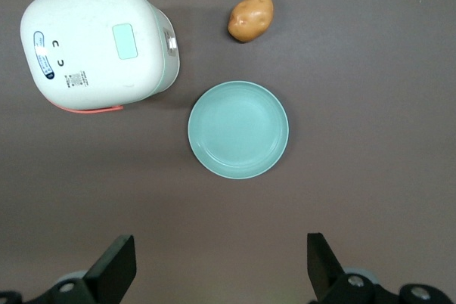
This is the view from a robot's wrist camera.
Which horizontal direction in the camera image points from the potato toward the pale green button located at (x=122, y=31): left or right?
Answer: Left
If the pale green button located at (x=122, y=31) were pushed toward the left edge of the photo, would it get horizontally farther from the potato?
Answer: Yes
